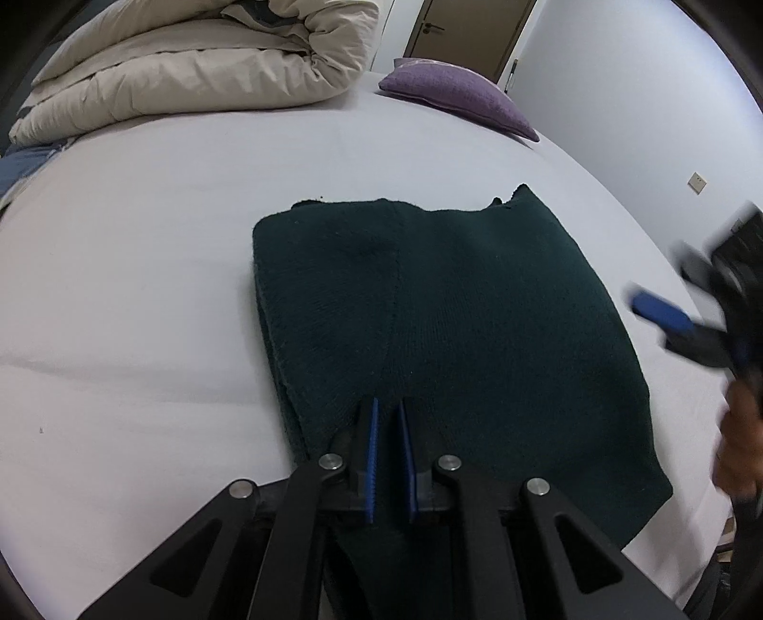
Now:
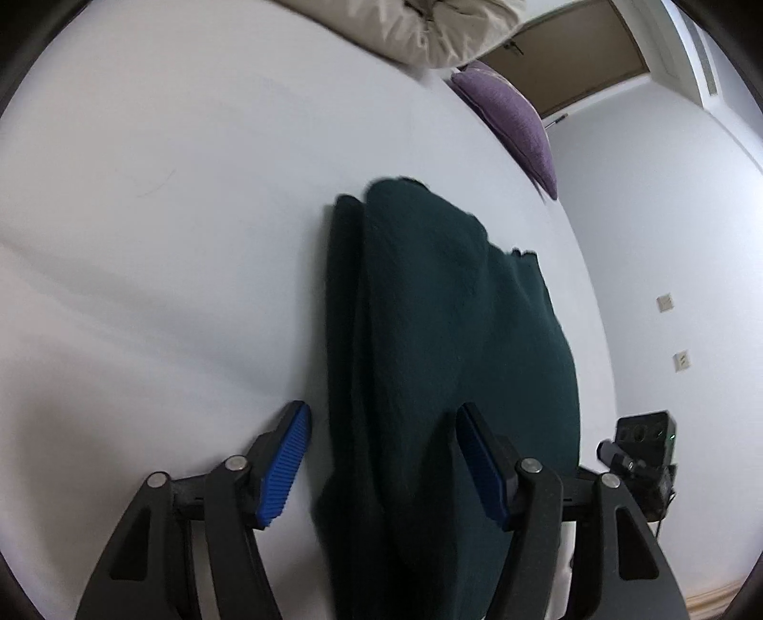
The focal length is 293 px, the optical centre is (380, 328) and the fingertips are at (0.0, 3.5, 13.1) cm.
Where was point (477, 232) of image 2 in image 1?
[390, 214]
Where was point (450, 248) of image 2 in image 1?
[353, 245]
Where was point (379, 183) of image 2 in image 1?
[258, 224]
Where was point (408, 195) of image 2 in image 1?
[289, 221]
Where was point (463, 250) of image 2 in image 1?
[372, 239]
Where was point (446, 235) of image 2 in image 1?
[344, 236]
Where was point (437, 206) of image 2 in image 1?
[328, 214]
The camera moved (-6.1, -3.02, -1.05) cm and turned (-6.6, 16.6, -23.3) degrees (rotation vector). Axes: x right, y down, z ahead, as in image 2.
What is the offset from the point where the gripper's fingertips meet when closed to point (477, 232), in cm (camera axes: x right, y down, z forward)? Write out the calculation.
Match in image 1: (390, 214)
Lens distortion: small
Corrected for the turn = (390, 214) rotated by (6.6, -16.6, 23.3) degrees = (359, 169)
Parallax in x = 359 - 477 = -118 px
Pixels from centre = 359 - 380 = -21 px
Depth = (focal length * move right - pixels from centre * move ahead) / parallax = (293 * (-6.1) - (-21) * (-1.05)) / (-118) = (-1787.3 - 22.05) / (-118) = -1809.35 / (-118) = 15.3 cm
Right of the camera ≈ 5.5 cm
Down from the camera ≈ -5.4 cm
From the fingertips = (right, down, depth) - fingertips = (5.5, -5.4, 15.3) - (0.0, 3.5, 13.1) = (5.5, -8.9, 2.2) cm
If I closed now, would that point be between the fingertips? no
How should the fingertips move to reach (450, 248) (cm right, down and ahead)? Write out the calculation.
Match in image 1: (353, 245)
Lens distortion: small
Corrected for the turn = (353, 245) rotated by (6.6, -16.6, 23.3) degrees = (309, 180)
Parallax in x = 309 - 450 = -141 px
Pixels from centre = 309 - 380 = -71 px
Depth = (focal length * move right - pixels from centre * move ahead) / parallax = (293 * (-6.1) - (-71) * (-1.05)) / (-141) = (-1787.3 - 74.55) / (-141) = -1861.85 / (-141) = 13.2 cm
Right of the camera ≈ 3.3 cm
Down from the camera ≈ -3.8 cm
From the fingertips = (right, down, depth) - fingertips = (3.3, -3.8, 13.2) - (0.0, 3.5, 13.1) = (3.3, -7.3, 0.1) cm
If I closed now, would that point be between the fingertips? no
